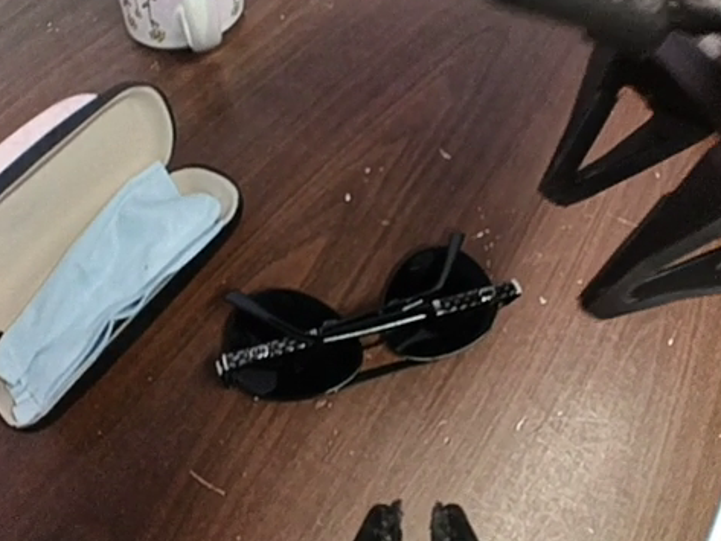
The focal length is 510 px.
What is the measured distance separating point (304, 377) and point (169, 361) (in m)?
0.07

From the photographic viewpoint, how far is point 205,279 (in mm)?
250

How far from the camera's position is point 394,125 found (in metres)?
0.30

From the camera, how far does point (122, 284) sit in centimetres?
23.1

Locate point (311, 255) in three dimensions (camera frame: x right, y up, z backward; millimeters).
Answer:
(-25, 8, -261)

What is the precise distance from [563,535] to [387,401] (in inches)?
4.30

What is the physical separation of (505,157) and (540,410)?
0.506 feet

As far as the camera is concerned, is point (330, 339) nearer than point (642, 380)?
Yes

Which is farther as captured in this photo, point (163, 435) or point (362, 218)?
point (362, 218)

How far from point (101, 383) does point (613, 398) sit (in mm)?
259

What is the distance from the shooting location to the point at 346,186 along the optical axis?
11.07 inches

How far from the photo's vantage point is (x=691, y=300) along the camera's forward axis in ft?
0.90

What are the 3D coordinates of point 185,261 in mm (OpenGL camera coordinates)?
(-78, 4, -220)

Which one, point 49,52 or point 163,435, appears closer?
point 163,435

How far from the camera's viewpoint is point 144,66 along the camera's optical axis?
307 mm

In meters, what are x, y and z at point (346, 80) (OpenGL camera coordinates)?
(-0.010, 0.122, -0.316)

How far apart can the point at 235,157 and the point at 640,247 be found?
220mm

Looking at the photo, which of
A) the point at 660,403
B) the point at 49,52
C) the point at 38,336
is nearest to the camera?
the point at 38,336

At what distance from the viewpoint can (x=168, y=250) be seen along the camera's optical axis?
24.0 centimetres

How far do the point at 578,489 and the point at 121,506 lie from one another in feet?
0.71

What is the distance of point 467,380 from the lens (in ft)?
0.79

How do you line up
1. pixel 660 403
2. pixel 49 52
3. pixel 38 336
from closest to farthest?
pixel 38 336, pixel 660 403, pixel 49 52

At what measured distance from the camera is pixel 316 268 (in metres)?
0.26
